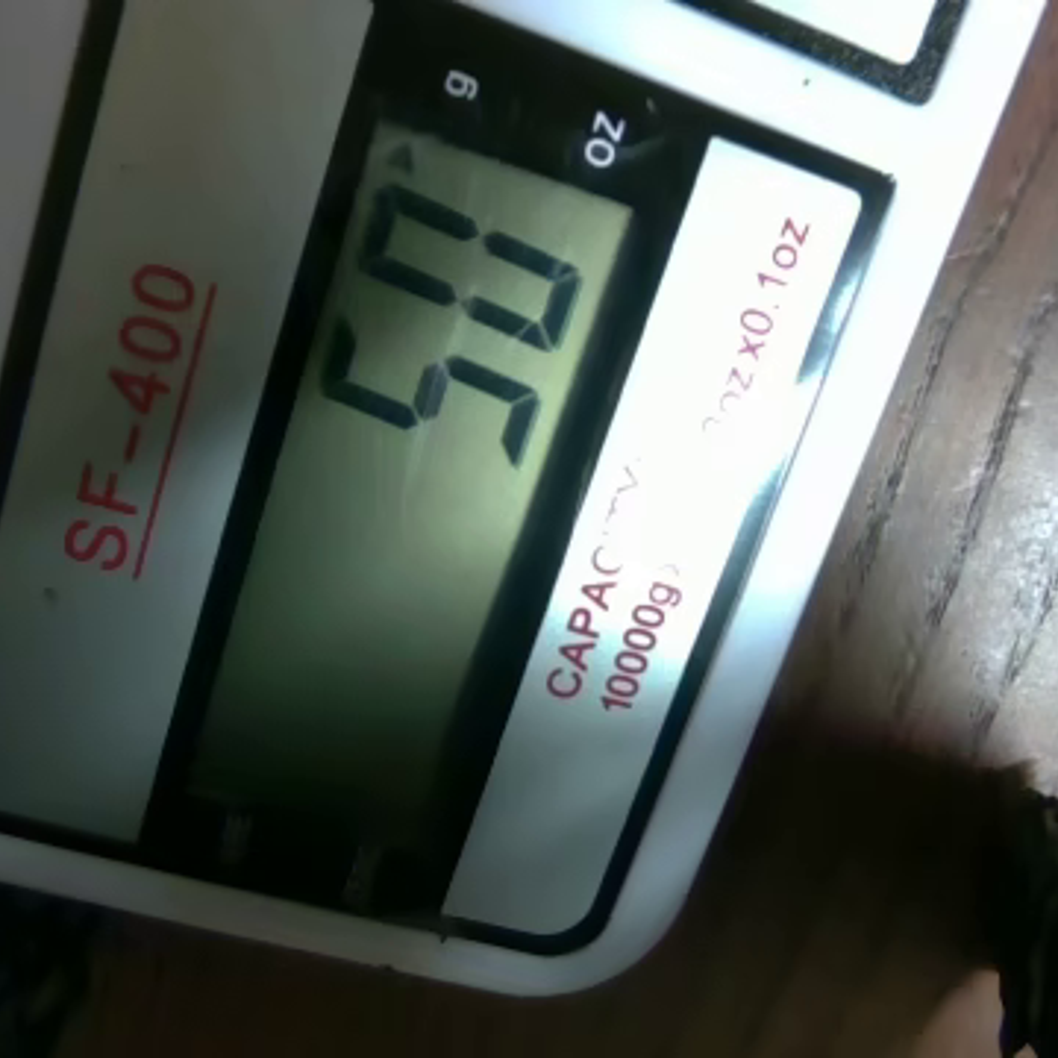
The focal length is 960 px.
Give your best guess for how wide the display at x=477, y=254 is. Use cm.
Just about 1.9 cm.

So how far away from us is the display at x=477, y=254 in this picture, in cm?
Estimated at 7.0 cm.

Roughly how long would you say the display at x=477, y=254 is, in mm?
Probably 53 mm.

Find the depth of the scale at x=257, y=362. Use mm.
Looks like 70 mm.

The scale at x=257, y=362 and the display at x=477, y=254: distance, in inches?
Looks like 0.7 in.

